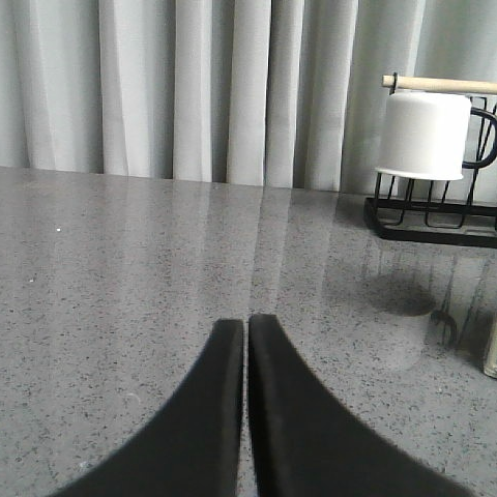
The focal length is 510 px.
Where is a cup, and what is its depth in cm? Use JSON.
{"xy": [426, 124], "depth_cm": 53.1}
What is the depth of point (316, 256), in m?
0.525
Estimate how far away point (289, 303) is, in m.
0.421
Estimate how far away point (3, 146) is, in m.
0.803
